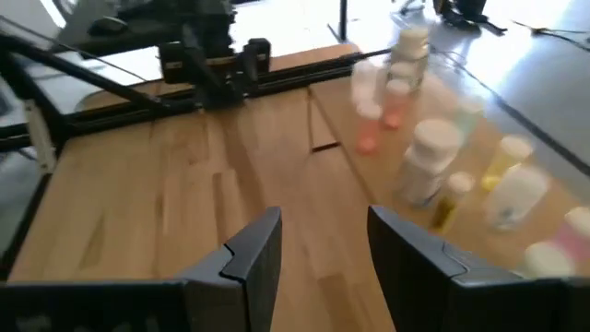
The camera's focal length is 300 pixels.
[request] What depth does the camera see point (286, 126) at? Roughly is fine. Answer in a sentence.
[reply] It's 65 centimeters away.
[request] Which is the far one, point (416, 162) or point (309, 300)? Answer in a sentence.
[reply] Point (309, 300) is the farther one.
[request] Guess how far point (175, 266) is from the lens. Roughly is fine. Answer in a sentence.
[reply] The depth is 44 centimeters.
